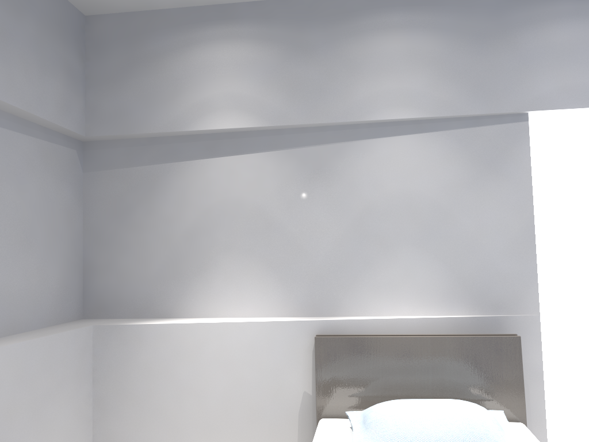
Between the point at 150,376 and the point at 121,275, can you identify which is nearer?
the point at 150,376

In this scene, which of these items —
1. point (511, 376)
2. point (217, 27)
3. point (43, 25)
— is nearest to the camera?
point (511, 376)

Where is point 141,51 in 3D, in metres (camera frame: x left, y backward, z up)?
(0.92, -3.06, 1.02)

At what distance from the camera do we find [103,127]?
3058mm

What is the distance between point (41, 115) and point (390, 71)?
1.89 meters

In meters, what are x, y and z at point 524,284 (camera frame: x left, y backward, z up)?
(-1.24, -2.75, -0.34)

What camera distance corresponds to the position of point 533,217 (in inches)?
109

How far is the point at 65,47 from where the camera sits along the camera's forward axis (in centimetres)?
289

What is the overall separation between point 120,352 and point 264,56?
1.86 m

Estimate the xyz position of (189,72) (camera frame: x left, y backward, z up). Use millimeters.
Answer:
(621, -3018, 876)

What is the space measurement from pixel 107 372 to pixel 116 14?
2.11 meters

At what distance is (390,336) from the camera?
2.63m

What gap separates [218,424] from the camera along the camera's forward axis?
2.75 m

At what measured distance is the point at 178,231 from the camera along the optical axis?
10.0 ft

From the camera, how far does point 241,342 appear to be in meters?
2.77

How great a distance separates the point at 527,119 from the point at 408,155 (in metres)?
0.67

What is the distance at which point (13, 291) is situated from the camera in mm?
2527

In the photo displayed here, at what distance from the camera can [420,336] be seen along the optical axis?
2607 mm

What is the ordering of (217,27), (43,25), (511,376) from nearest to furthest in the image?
(511,376) < (43,25) < (217,27)

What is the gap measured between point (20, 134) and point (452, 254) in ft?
7.78

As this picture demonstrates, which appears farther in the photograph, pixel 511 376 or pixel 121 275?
pixel 121 275

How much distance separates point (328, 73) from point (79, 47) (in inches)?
58.7
